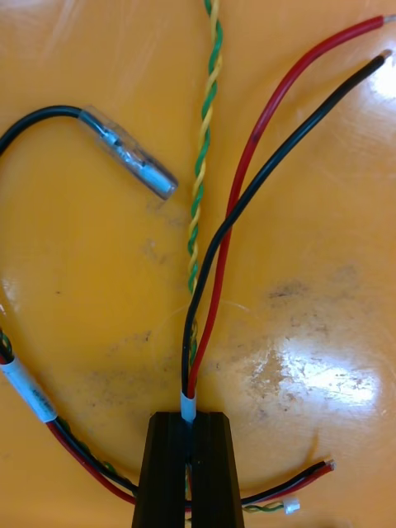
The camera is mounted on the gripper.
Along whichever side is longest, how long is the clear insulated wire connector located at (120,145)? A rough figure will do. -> 2 centimeters, roughly.
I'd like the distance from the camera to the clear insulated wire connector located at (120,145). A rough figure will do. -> The camera is 6 centimeters from the clear insulated wire connector located at (120,145).
